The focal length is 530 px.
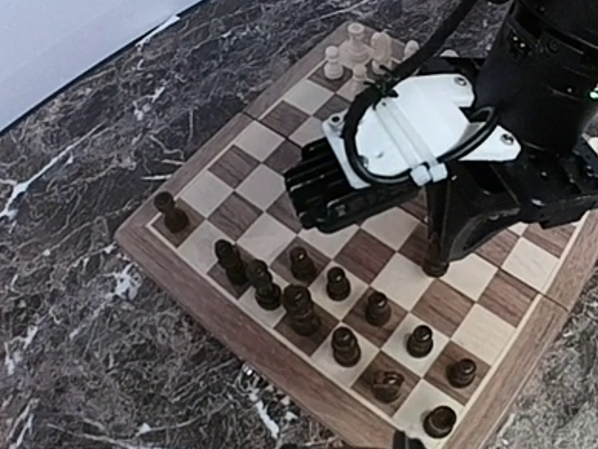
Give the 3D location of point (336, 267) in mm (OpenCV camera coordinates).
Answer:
(23, 26, 317)

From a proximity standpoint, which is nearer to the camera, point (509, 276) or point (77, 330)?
point (509, 276)

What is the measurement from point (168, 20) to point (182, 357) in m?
0.390

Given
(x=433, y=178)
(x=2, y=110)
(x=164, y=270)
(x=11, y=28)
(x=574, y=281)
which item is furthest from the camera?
(x=2, y=110)

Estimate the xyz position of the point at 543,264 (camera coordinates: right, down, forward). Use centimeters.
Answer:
(15.9, 2.8, 32.1)

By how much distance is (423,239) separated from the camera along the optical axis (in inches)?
13.50

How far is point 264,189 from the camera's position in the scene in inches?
15.04

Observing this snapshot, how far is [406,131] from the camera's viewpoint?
21.1cm

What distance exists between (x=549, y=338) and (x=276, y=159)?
0.230 meters

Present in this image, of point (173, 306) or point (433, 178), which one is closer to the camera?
point (433, 178)

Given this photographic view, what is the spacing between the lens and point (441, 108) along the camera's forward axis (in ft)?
0.722

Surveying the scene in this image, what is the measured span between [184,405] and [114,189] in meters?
0.195

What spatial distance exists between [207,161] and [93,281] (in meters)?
0.130

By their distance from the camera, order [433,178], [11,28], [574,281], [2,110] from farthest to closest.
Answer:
[2,110]
[11,28]
[574,281]
[433,178]

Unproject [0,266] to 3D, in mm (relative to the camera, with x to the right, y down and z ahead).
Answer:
(-259, 40, 410)

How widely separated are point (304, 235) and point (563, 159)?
7.35 inches

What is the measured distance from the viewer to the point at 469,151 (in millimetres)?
208

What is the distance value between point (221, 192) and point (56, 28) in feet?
0.918

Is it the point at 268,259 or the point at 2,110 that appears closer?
the point at 268,259

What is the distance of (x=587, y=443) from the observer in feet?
0.923

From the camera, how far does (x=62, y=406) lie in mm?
343

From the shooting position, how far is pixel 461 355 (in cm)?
30.2

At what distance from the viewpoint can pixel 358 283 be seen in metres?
0.335
